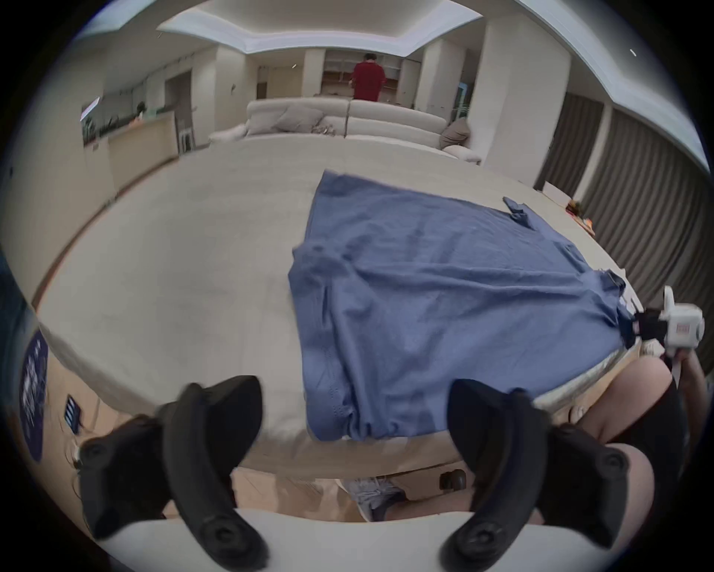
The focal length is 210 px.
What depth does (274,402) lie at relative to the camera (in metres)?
0.118

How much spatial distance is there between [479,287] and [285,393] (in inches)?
7.37

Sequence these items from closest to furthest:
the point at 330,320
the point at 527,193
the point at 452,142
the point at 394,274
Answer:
the point at 330,320 → the point at 394,274 → the point at 527,193 → the point at 452,142

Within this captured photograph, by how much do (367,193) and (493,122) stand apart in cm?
210.9

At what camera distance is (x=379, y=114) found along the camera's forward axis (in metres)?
1.784

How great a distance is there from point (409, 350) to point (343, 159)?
0.511 m

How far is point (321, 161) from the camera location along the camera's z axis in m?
0.451

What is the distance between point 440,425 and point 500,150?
92.49 inches

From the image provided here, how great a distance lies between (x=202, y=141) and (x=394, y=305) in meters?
5.225

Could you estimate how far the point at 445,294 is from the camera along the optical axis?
0.581 feet

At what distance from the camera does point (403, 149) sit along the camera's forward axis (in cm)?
77.5

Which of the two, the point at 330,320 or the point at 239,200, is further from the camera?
the point at 239,200

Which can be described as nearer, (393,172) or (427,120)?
(393,172)

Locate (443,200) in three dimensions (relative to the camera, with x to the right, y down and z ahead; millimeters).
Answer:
(160, -161, 351)

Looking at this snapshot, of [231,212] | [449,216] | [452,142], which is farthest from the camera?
[452,142]

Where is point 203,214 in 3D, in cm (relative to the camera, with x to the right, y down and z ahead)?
(-23.2, -10.9, 25.1)

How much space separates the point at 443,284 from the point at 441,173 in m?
0.514

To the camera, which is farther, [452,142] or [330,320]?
[452,142]

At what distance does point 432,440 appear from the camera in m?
0.115

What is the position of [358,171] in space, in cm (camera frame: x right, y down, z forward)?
(0.2, -24.9, 41.4)

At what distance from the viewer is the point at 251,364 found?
132 mm

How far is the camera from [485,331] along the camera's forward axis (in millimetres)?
159

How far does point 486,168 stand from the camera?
5.272ft
